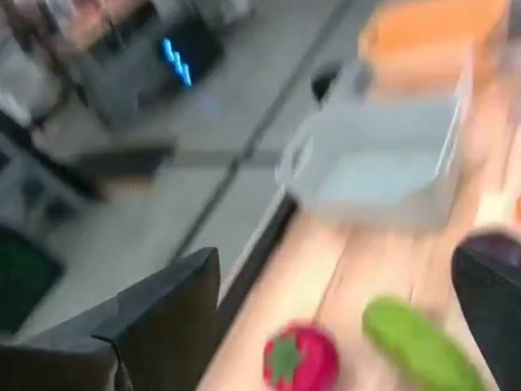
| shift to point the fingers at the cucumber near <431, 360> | right: 0.09 meters; down: 0.16 meters |
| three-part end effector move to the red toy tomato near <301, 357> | left: 0.01 meters; down: 0.18 meters; forward: 0.16 meters |
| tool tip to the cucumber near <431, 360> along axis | 0.13 meters |
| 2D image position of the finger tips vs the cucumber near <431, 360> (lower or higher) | higher |
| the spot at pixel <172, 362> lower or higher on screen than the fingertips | lower |
